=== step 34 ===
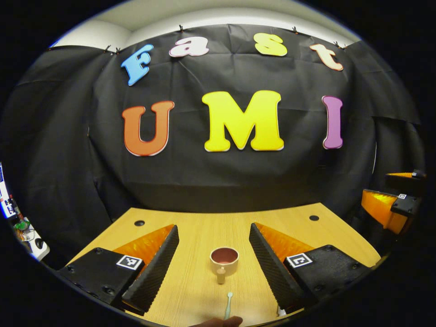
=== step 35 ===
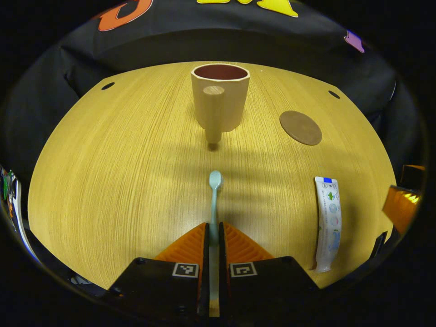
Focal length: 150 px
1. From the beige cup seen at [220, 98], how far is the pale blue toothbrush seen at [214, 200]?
4.8 inches
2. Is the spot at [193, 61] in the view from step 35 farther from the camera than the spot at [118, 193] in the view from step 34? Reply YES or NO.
NO
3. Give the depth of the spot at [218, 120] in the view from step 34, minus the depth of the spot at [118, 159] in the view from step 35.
15.7 inches
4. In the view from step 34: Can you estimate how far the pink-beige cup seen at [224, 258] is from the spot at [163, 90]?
31.6 inches
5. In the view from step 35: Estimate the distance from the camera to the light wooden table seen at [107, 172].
6.8 inches
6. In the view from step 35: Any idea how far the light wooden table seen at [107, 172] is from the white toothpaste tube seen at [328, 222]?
12.7 inches
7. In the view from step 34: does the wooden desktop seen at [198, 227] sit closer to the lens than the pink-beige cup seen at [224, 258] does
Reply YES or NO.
NO
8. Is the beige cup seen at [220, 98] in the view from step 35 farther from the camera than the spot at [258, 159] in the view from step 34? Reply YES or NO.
NO
